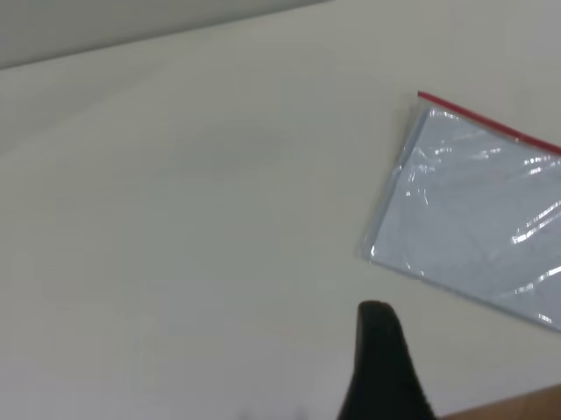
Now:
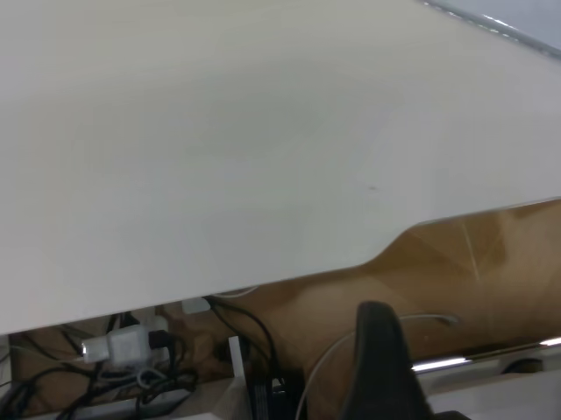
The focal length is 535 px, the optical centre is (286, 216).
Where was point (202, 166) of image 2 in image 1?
[211, 403]
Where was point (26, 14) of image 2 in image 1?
[77, 291]
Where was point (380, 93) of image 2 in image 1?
[340, 333]
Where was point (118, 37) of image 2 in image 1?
[146, 304]
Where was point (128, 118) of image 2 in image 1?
[154, 368]
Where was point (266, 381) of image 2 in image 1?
out of view
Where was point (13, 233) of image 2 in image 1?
out of view
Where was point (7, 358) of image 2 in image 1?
out of view
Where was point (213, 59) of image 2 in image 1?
[216, 316]
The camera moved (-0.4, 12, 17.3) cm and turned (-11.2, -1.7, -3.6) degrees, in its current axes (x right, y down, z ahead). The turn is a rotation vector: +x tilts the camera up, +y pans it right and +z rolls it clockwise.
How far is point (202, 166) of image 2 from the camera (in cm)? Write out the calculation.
In image 1: (211, 403)
Lens distortion: small
Without the rotation = (211, 403) rotated by (11.2, 1.7, 3.6) degrees = (222, 287)
Shift in y = 287 - 166 = 121 px
Pixels from centre = 287 - 216 = 71 px
Depth = (focal length * move down - pixels from centre * move ahead) / shift = (535 * 12 - 71 * 17.3) / 121 = (6420 - 1228.3) / 121 = 5191.7 / 121 = 42.9 cm
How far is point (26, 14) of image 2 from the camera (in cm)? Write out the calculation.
In image 1: (77, 291)
Lens distortion: small
Without the rotation = (77, 291) rotated by (11.2, 1.7, 3.6) degrees = (95, 173)
Shift in y = 173 - 14 = 159 px
Pixels from centre = 173 - 216 = -43 px
Depth = (focal length * move down - pixels from centre * move ahead) / shift = (535 * 12 - (-43) * 17.3) / 159 = (6420 - (-743.9)) / 159 = 7163.9 / 159 = 45.1 cm
